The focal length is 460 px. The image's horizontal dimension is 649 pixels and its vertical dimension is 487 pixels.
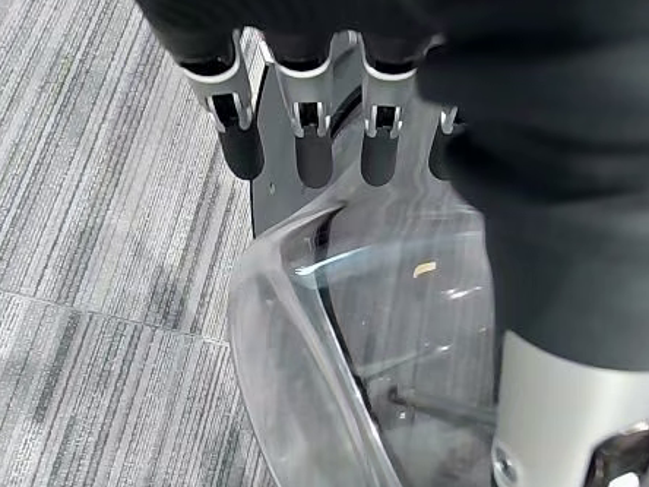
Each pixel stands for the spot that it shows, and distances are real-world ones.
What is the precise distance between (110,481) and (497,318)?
57.3cm

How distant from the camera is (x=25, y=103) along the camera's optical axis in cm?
56.0

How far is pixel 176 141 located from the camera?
62.1 cm

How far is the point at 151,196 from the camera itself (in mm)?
593

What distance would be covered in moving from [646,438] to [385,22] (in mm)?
75

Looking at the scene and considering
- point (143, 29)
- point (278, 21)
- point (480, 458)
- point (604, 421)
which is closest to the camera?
point (604, 421)

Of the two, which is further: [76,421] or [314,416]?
[76,421]

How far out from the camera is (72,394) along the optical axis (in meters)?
0.516

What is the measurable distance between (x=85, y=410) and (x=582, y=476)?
56.3 centimetres

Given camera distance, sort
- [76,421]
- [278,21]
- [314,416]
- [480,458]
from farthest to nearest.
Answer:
[76,421] → [314,416] → [480,458] → [278,21]

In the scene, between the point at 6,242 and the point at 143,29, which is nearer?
the point at 6,242

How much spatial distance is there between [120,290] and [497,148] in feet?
1.860

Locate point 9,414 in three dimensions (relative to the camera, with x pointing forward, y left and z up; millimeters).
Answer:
(491, 321, -177)

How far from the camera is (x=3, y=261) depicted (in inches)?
20.39

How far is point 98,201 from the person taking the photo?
56.8cm

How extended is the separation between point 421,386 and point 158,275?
435 millimetres

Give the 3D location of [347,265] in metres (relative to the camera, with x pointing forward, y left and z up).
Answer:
(0.234, -0.012, -0.011)

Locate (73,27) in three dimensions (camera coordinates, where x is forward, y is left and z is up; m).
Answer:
(0.600, 0.295, 0.256)

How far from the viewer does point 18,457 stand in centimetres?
48.6

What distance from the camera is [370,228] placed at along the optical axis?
22.7 cm

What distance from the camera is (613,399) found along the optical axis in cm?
5.7

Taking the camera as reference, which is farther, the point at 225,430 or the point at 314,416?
the point at 225,430

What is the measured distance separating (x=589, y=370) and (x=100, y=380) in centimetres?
56.8
